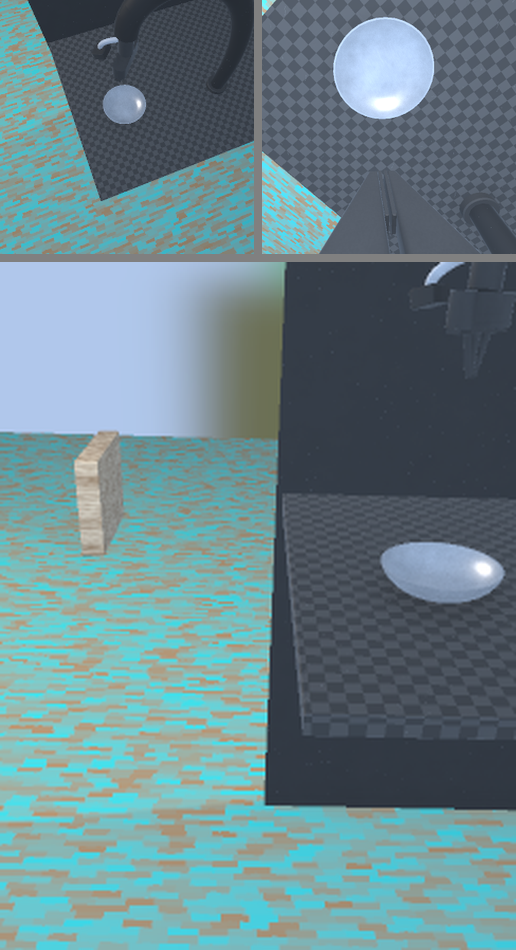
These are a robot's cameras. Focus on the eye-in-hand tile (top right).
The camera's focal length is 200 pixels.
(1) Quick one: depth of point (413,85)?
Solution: 385 mm.
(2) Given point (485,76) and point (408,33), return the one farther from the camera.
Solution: Point (485,76).
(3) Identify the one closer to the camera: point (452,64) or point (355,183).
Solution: Point (452,64).
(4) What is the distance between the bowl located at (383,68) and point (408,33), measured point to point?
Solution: 77 mm.
